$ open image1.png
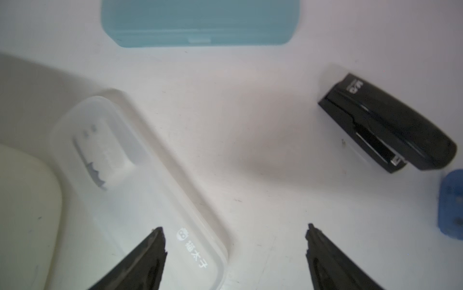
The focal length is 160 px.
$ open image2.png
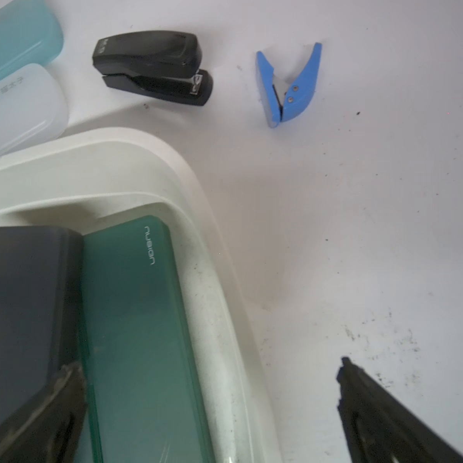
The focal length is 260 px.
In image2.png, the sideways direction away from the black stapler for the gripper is right.
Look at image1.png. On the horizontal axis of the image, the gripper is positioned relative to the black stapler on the left.
